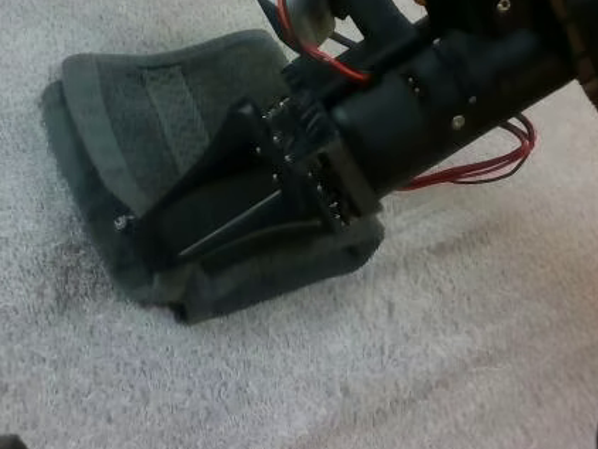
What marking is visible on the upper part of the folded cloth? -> A flat woven band runs across the cloth.
Answer this for the image: pixel 136,269 closer to the camera than pixel 502,340? Reply YES or NO. -> YES
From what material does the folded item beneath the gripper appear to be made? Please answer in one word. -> Fabric
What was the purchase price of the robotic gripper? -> The photo cannot tell.
Give me the range from the camera to pixel 434,336. I need it in inches. Digits only. -> 19.3
